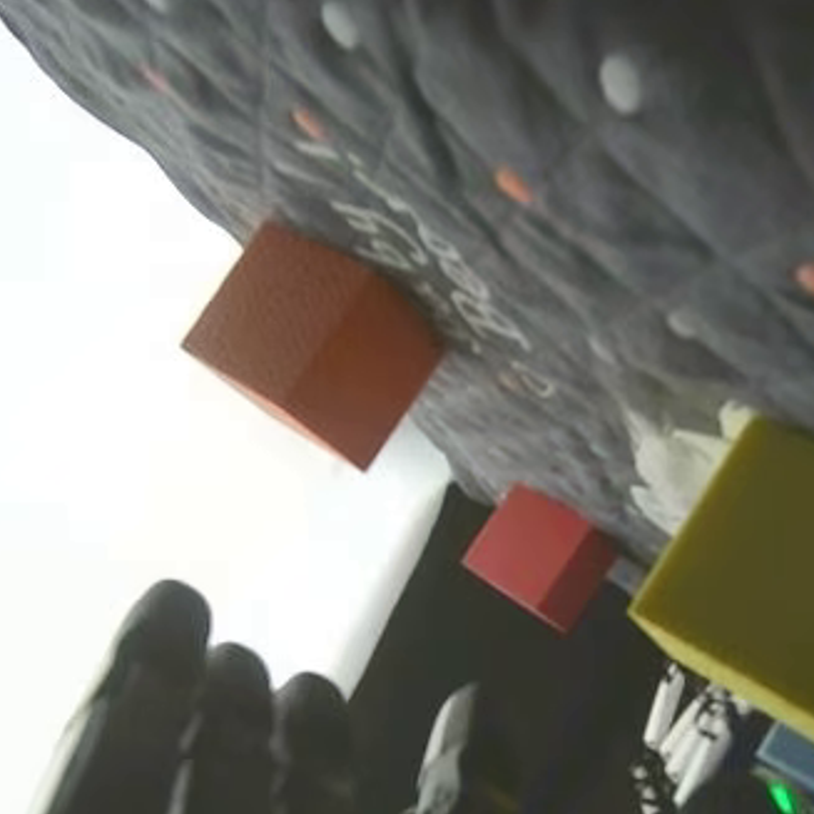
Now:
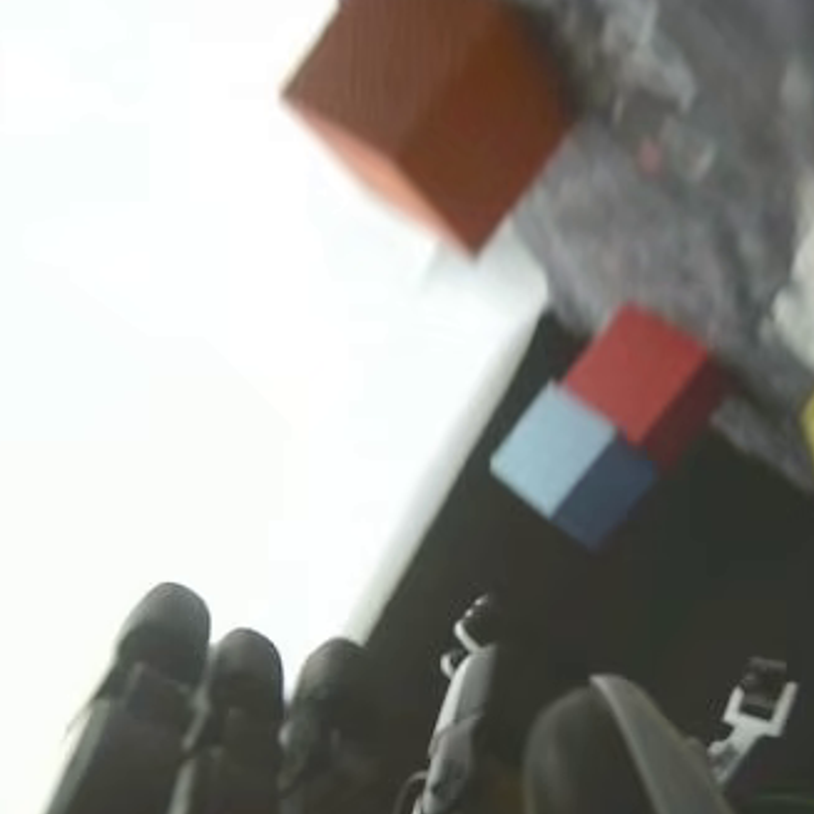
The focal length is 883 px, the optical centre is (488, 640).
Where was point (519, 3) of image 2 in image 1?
[384, 267]
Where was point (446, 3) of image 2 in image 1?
[321, 272]
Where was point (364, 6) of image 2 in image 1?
[254, 272]
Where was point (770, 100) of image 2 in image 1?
[585, 354]
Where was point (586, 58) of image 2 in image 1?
[444, 309]
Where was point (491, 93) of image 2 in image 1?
[366, 339]
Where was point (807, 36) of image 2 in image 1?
[598, 317]
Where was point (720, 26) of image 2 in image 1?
[535, 304]
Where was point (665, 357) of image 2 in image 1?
[555, 534]
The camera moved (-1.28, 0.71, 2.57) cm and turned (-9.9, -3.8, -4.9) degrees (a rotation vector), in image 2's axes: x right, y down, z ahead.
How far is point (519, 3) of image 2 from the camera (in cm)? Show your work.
Match in image 1: (384, 267)
Lens distortion: too large to triangulate
Estimated depth ≈ 22.3 cm
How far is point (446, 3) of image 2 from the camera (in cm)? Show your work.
Match in image 1: (321, 272)
Lens distortion: too large to triangulate
Estimated depth ≈ 23.4 cm
